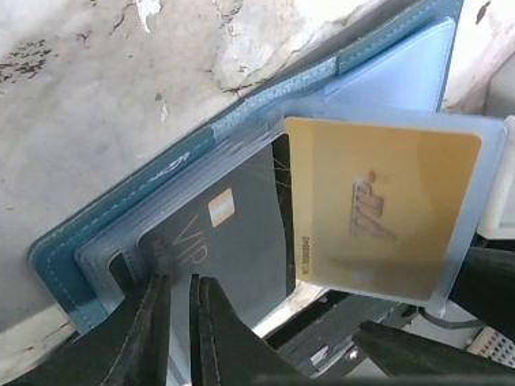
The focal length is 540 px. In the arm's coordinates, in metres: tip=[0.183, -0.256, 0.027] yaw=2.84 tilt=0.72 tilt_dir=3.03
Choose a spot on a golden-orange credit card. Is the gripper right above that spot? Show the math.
Golden-orange credit card: pixel (379, 190)
Spot straight below the gripper: (167, 277)
Error right in the picture ≈ 0.066 m
Error up in the picture ≈ 0.010 m
Picture right, in the arm's axes = (cos(yaw), sin(yaw)) = (cos(2.84), sin(2.84)) = (-0.955, 0.297)
Picture up, in the arm's axes = (-sin(yaw), cos(yaw)) = (-0.297, -0.955)
Move = error right × picture right + error up × picture up = 0.066 × (-0.955, 0.297) + 0.010 × (-0.297, -0.955) = (-0.066, 0.010) m
Goal = tip + move = (0.183, -0.256) + (-0.066, 0.010) = (0.117, -0.246) m
Distance to move = √((-0.066)² + 0.010²) = 0.067 m
Lined up (within 0.02 m)? 0.067 ≥ 0.02, so no
